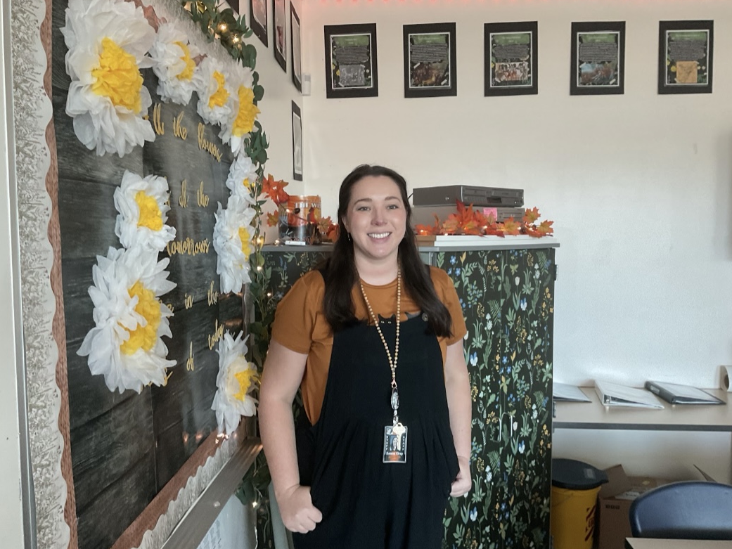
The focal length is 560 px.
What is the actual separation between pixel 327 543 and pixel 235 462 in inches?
12.5

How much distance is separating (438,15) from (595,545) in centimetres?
272

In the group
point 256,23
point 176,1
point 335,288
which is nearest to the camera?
point 176,1

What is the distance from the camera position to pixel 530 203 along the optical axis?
291cm

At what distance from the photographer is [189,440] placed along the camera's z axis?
1195 mm

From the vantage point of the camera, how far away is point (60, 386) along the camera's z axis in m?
0.72

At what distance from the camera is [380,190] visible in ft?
4.33

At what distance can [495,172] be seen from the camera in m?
2.87

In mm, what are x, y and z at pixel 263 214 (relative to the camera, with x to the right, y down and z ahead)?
(-351, -207, 1911)

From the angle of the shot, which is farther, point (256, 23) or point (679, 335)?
point (679, 335)

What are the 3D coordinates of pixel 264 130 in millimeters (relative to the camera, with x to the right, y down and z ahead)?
(-364, -518, 2011)

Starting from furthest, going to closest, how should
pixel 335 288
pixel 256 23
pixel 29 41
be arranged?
1. pixel 256 23
2. pixel 335 288
3. pixel 29 41

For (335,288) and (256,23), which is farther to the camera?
(256,23)

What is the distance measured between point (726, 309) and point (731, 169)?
709mm

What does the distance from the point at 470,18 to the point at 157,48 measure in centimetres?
219

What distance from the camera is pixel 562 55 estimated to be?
2.80 metres

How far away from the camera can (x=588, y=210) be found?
287cm

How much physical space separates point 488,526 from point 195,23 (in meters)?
1.84

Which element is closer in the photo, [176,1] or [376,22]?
[176,1]

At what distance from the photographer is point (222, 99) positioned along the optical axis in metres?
1.28

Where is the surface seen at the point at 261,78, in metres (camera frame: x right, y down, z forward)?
(-0.37, -0.69, 1.98)

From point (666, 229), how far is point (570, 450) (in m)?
1.26

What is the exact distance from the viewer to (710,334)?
2878 millimetres
